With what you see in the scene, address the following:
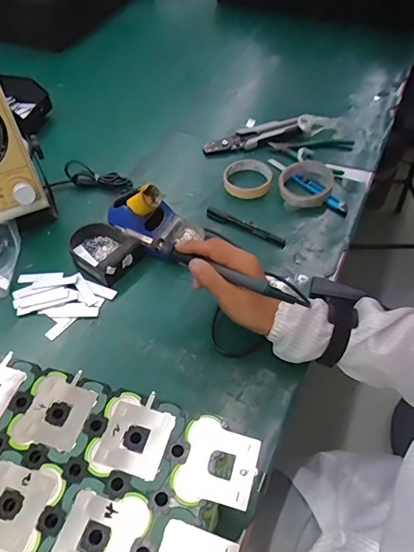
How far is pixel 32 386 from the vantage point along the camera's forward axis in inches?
13.99

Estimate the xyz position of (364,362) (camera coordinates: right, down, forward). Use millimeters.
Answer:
(174, 96, 467)

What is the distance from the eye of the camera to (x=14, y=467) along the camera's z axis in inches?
12.46

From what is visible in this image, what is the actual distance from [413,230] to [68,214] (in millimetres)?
1125

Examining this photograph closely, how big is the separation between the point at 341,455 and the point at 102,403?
14.55 inches

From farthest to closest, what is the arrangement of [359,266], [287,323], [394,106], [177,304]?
[359,266] > [394,106] > [177,304] > [287,323]

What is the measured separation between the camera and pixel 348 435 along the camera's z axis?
119.4 centimetres

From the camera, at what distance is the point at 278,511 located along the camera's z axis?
51.2 centimetres

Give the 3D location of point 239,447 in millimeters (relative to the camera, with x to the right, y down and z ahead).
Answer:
(25, 130, 317)

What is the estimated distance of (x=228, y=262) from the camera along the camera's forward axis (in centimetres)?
46.9

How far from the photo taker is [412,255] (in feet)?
4.620

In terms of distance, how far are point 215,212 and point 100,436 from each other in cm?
41.6

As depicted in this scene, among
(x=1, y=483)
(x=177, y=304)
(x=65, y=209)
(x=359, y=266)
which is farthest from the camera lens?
(x=359, y=266)

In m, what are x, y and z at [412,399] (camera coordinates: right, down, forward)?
(0.235, 0.142, 0.482)

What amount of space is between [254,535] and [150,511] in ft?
0.862

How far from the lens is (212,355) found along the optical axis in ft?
1.696

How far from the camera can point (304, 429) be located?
1215 mm

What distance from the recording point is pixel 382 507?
1.555 ft

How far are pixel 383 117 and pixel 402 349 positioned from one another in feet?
1.895

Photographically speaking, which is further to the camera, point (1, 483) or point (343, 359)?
point (343, 359)

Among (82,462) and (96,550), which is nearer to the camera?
(96,550)

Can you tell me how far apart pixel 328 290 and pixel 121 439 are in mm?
319

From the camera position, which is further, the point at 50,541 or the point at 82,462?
the point at 82,462
